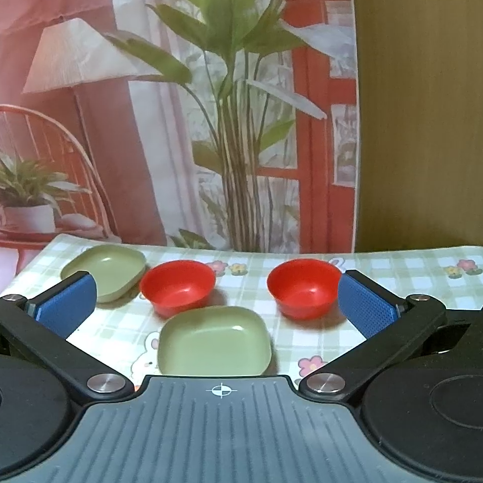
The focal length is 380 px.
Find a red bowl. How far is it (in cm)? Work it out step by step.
Pixel: (178, 285)
Edge pixels: (144, 298), (215, 273)
Size in pixels = sqrt((215 - 144)**2 + (298 - 273)**2) = 75 px
Actual size ~ 11.7 cm
Distance = focal length * actual size / size in pixels = 380 * 11.7 / 75 = 59.3 cm
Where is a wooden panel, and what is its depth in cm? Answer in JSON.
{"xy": [429, 62], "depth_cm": 54.2}
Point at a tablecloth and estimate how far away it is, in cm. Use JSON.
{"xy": [409, 272], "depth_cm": 58.3}
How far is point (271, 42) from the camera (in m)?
0.57
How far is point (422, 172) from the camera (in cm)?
62.4
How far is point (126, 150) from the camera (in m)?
0.70
